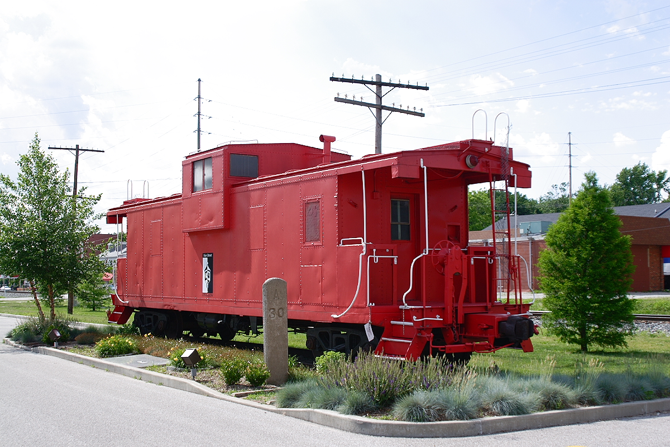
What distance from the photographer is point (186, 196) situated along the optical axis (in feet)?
46.5

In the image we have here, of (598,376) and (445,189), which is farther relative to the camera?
(445,189)

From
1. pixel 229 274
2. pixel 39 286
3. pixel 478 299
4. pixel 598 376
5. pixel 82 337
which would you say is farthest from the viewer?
pixel 39 286

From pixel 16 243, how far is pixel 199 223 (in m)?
6.67

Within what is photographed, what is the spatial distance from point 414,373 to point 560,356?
22.2 feet

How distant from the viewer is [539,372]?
32.7 feet

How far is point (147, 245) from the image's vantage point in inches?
648

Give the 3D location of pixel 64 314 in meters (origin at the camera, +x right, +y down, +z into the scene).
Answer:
(-13.96, 4.68, 29.69)

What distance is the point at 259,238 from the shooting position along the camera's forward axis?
12000 mm

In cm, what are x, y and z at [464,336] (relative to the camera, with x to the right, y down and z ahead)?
(216, 189, 962)

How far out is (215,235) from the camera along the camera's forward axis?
13.4 meters

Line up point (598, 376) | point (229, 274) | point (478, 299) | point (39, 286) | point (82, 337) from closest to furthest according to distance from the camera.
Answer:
point (598, 376) < point (478, 299) < point (229, 274) < point (82, 337) < point (39, 286)

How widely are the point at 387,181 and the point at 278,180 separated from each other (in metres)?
2.39

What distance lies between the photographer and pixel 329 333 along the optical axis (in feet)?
34.7

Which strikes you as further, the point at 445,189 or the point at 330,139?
the point at 330,139

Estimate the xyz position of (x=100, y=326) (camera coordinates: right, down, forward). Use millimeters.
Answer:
(-8083, 3527, 19812)

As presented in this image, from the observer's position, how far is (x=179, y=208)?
1495 cm

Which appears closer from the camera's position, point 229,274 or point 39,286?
point 229,274

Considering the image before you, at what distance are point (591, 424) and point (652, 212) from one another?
1852 inches

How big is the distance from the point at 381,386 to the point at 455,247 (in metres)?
3.06

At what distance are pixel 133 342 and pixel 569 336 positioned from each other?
10.6 meters

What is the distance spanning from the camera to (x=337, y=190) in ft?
32.9

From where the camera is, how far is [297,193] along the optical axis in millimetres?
10969
